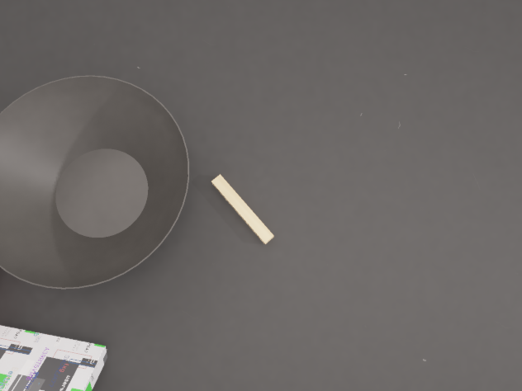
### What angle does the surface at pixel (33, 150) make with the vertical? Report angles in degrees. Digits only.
43

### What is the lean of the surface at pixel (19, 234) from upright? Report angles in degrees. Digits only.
42

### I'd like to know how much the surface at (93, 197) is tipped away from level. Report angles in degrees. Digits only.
0

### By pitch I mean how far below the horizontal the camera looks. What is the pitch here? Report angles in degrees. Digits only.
76

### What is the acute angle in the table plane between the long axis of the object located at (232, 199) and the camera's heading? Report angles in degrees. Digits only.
42

